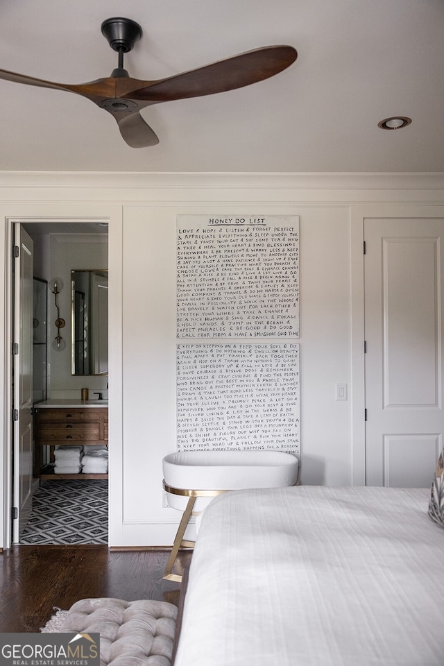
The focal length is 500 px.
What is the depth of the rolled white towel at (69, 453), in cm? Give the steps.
Endpoints: (53, 453), (82, 453)
Actual size ≈ 27.7 cm
Apparent size = 82 - 53 = 29 px
Distance = focal length · actual size / apparent size = 500 · 27.7 / 29 = 477.6 cm
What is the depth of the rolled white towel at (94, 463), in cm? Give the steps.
Endpoints: (81, 465), (107, 465)
Actual size ≈ 25.1 cm
Apparent size = 107 - 81 = 26 px
Distance = focal length · actual size / apparent size = 500 · 25.1 / 26 = 482.7 cm
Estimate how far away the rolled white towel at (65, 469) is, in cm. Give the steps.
Endpoints: (54, 470), (80, 469)
Actual size ≈ 25.9 cm
Apparent size = √((80 - 54)² + (470 - 469)²) = 26 px
Distance = focal length · actual size / apparent size = 500 · 25.9 / 26 = 498.1 cm
